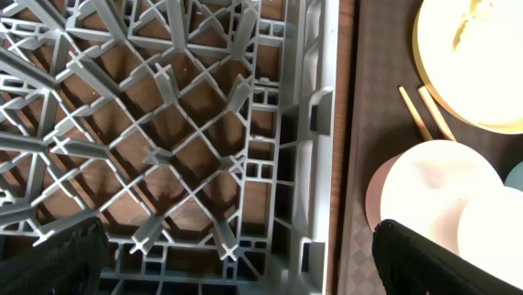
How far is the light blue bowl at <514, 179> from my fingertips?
Looks like 360 millimeters.
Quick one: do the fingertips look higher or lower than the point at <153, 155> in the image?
The fingertips are lower in the image.
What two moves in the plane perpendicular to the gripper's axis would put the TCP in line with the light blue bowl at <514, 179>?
Shift 290 millimeters right and 109 millimeters down.
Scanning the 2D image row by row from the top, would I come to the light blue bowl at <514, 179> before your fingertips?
Yes.
